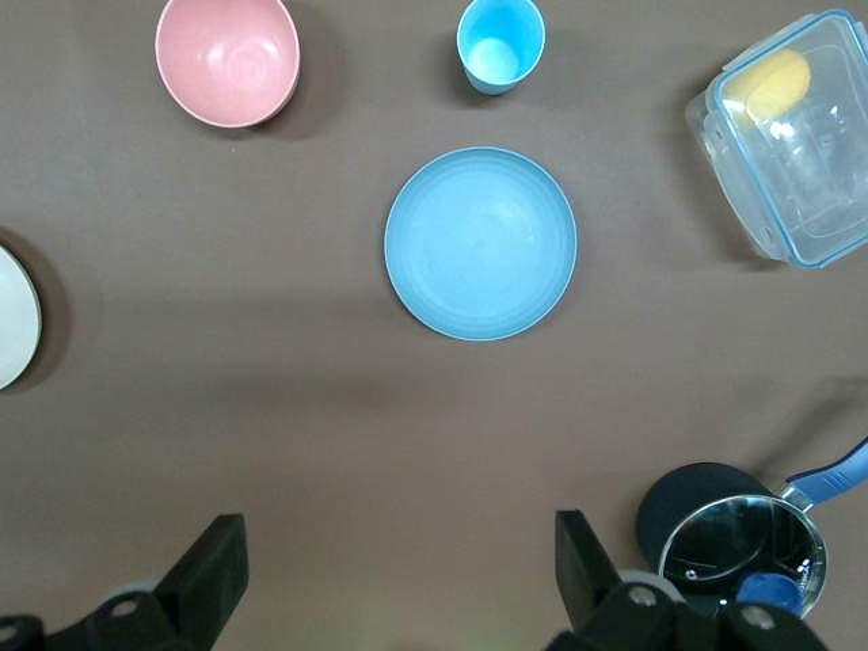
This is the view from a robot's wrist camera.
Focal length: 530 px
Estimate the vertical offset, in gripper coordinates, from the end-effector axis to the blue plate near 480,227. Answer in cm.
up 12.0cm

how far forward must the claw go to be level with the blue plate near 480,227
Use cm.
40.7cm

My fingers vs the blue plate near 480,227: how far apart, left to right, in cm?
right 6.1cm

